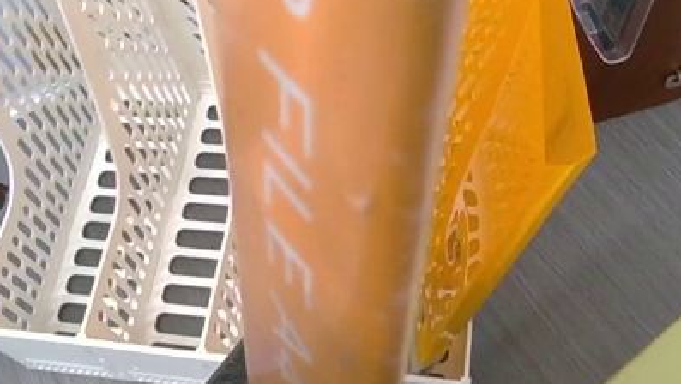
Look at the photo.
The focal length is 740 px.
How far is the point at 119,258 from me, looking through this camera (cm)? No need to be exact. Digits only. 52
How far is the point at 78,369 from me, looking through this camera (cm)? No need to be exact. Digits only. 53
Now find how far the point at 78,369 is from the point at 625,210. Give it in cm. No need to be exact. Digits only. 42
From this vantage point, how far off is the point at 662,144 (cm)? No need to be exact. Digits only. 58
